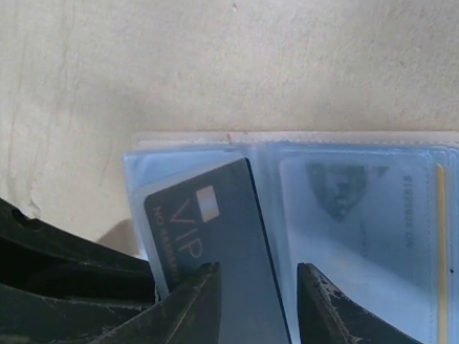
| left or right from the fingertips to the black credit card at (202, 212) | left |
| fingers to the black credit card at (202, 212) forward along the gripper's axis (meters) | 0.02 |
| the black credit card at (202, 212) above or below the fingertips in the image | above |
